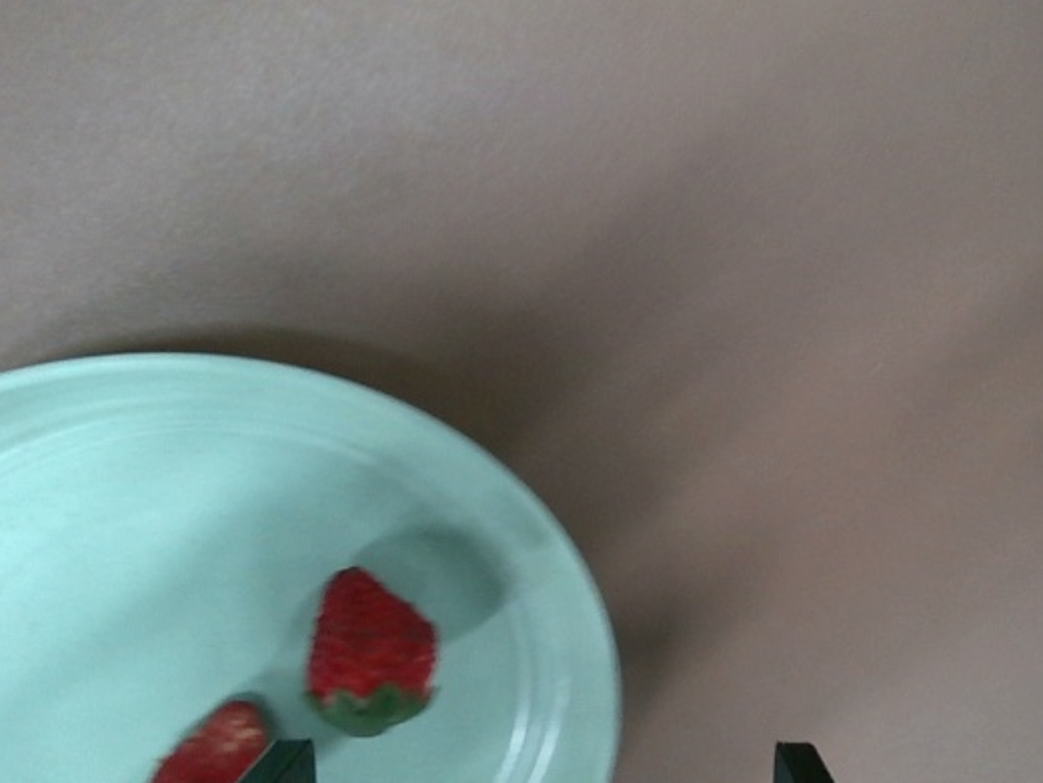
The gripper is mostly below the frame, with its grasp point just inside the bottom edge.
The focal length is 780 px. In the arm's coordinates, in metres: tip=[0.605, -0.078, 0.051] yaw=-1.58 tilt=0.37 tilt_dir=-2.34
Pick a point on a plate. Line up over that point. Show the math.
Plate: pixel (533, 579)
Where the gripper would land: (509, 643)
Offset right in the picture: about 0.007 m
Offset up in the picture: about 0.019 m
Picture right, in the arm's axes = (cos(yaw), sin(yaw)) = (cos(-1.58), sin(-1.58)) = (-0.009, -1.000)
Picture up, in the arm's axes = (-sin(yaw), cos(yaw)) = (1.000, -0.009)
Move = offset right * picture right + offset up * picture up = 0.007 * (-0.009, -1.000) + 0.019 * (1.000, -0.009) = (0.019, -0.007) m
Goal = tip + move = (0.605, -0.078) + (0.019, -0.007) = (0.624, -0.085) m
Distance to move = sqrt(0.019^2 + (-0.007)^2) = 0.02025 m
Lined up already (within 0.02 m)? 0.02025 >= 0.02, so no
